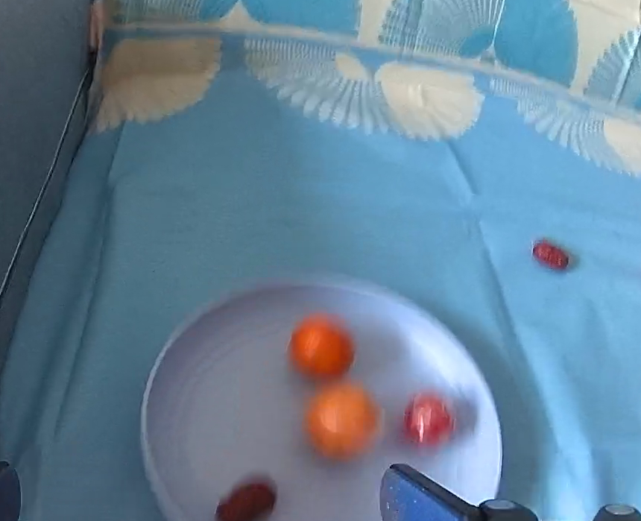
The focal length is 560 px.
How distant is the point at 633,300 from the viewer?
44.5cm

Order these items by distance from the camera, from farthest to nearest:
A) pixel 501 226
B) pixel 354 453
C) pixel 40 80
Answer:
pixel 501 226 → pixel 40 80 → pixel 354 453

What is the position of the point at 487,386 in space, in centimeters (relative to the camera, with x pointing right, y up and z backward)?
(11.5, -8.0, -35.5)

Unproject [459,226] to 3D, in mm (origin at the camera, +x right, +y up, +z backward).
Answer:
(120, 31, -466)

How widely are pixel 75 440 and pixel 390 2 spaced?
55.8 cm

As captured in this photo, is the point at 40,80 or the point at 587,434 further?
the point at 40,80

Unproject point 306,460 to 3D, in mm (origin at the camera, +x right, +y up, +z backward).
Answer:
(-5, -108, -287)

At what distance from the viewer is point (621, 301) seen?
0.44m

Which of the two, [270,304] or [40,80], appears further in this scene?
[40,80]

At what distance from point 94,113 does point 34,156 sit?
0.17m

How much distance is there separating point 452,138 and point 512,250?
158 millimetres

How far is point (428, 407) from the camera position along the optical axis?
30.1 centimetres

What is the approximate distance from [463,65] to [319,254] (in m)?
0.38

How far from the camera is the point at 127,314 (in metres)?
0.33

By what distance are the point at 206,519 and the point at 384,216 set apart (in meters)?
0.29

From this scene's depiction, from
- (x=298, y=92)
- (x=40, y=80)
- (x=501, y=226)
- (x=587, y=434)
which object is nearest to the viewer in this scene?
(x=587, y=434)

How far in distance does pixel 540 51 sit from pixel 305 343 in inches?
21.64

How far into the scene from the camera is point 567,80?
2.224ft

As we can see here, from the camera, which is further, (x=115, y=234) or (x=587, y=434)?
(x=115, y=234)

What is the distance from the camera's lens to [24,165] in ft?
1.11

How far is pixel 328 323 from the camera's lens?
336mm

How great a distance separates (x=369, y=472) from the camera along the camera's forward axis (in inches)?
11.38

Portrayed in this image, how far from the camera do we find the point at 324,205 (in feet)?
1.49
